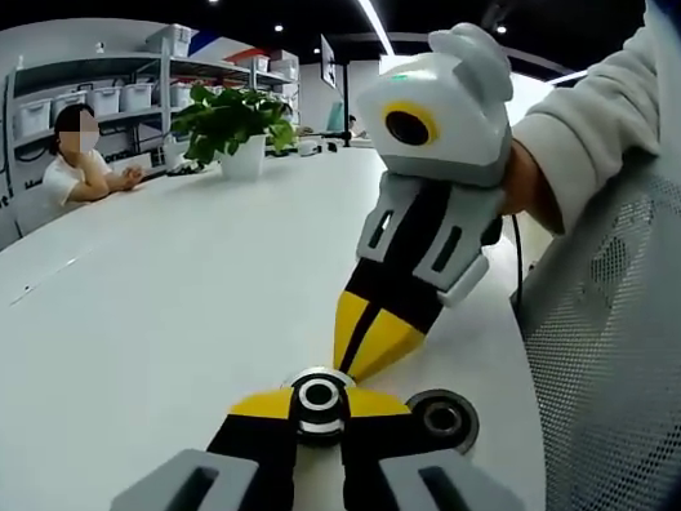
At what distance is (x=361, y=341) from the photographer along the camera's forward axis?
0.501 ft

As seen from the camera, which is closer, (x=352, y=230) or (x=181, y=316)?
(x=181, y=316)

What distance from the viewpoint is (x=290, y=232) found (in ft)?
1.186

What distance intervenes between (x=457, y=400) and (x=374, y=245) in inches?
4.04

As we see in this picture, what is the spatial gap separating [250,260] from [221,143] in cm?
53.3

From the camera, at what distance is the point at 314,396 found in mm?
124

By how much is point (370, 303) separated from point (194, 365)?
12.5 cm

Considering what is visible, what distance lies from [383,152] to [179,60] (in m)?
2.927

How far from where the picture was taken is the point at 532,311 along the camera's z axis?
0.662ft

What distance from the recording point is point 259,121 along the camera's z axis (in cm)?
65.5

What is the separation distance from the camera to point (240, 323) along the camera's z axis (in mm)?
197

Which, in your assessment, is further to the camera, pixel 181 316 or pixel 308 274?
pixel 308 274

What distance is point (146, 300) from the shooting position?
0.705 feet

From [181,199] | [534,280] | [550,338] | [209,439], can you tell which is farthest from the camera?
[181,199]

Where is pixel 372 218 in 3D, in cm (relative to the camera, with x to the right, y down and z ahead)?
(2.0, -2.4, 17.4)

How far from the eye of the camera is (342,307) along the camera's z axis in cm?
16.0

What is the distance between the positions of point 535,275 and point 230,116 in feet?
2.440

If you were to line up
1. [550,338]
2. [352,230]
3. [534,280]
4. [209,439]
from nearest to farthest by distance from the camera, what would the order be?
[209,439] → [550,338] → [534,280] → [352,230]

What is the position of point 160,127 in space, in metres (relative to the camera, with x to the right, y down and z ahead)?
(-1.927, -1.421, 2.232)

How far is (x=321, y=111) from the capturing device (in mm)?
5057

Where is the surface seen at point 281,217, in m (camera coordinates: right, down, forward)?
(-0.093, -0.061, 0.421)

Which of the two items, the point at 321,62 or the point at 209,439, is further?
the point at 321,62

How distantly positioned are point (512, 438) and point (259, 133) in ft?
2.663
